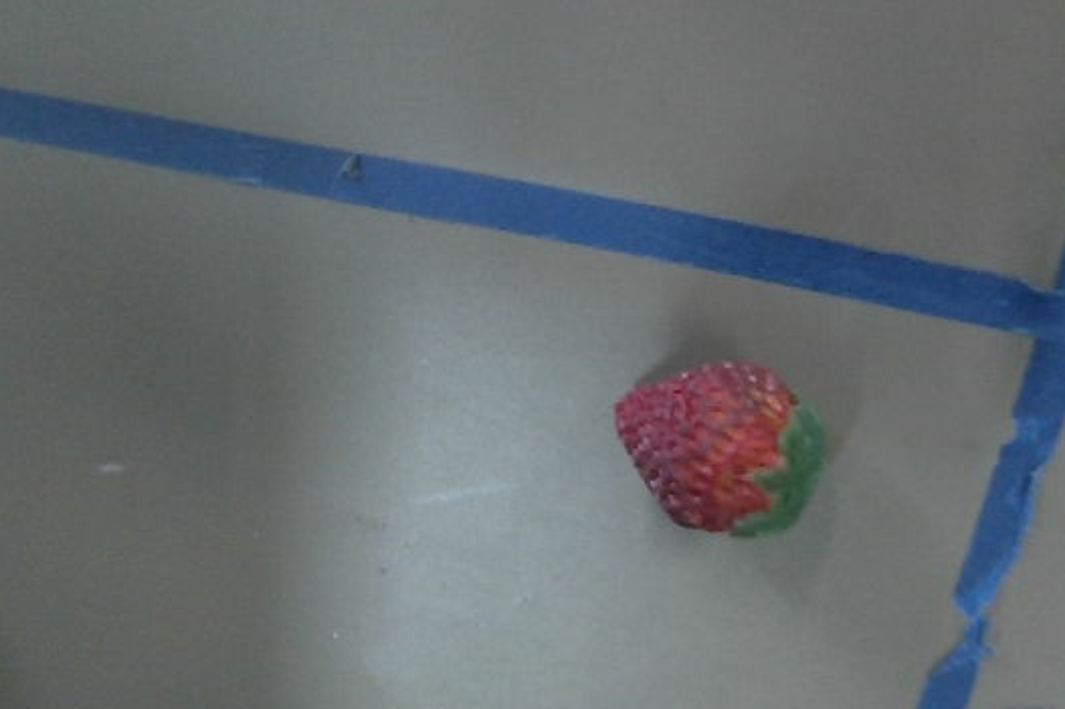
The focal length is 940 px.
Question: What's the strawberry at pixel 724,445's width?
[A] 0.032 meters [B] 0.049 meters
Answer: [A] 0.032 meters

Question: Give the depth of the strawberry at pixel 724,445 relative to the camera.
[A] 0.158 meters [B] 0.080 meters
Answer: [A] 0.158 meters

